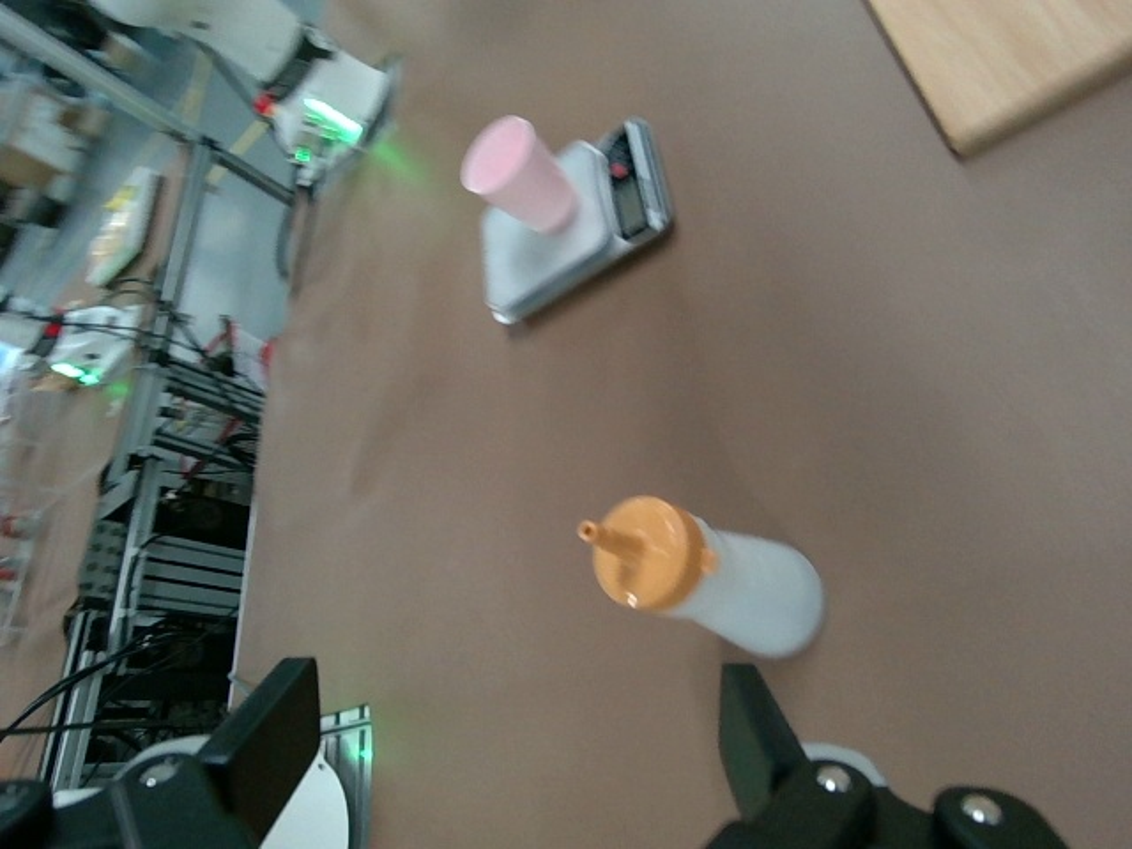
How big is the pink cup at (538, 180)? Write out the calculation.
Actual size ~ 10.7 cm
Opposite edges: (475, 141), (575, 204)
Size in the image = sqrt((575 - 475)**2 + (204 - 141)**2) = 118 px
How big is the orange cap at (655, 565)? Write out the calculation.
Actual size ~ 5.5 cm
Opposite edges: (624, 503), (675, 604)
Size in the image = sqrt((675 - 624)**2 + (604 - 503)**2) = 113 px
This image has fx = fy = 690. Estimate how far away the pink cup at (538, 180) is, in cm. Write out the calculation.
Depth = focal length * actual size / size in the image = 690 * 10.7 / 118 = 62.6 cm
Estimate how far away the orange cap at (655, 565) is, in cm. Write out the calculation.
Depth = focal length * actual size / size in the image = 690 * 5.5 / 113 = 33.6 cm
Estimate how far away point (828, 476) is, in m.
0.44
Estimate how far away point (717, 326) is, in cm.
53.9
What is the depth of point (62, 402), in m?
1.81
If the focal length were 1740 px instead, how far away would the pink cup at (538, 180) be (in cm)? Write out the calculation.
Depth = focal length * actual size / size in the image = 1740 * 10.7 / 118 = 157.8 cm
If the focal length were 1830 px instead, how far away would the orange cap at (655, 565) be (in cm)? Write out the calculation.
Depth = focal length * actual size / size in the image = 1830 * 5.5 / 113 = 89.1 cm
